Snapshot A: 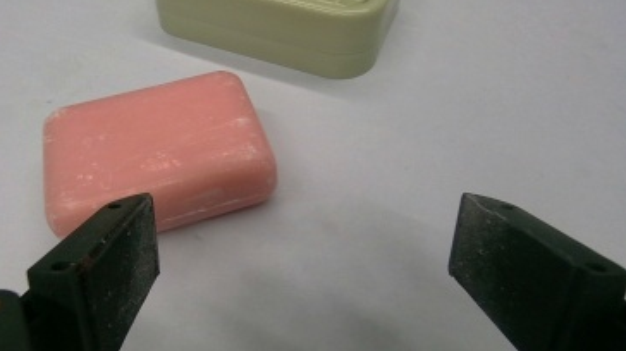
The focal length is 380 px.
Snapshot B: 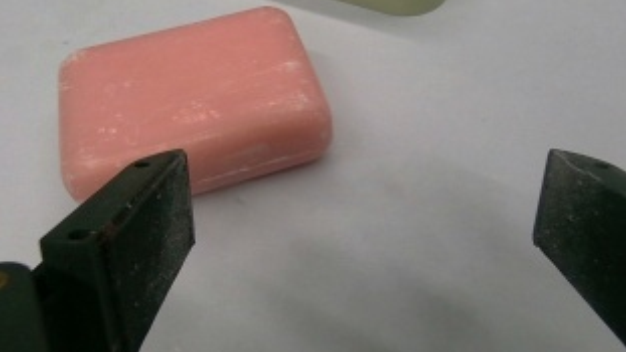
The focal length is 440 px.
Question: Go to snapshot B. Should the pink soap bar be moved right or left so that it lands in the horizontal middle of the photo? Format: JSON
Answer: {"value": "right"}

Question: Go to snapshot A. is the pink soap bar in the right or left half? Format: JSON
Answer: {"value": "left"}

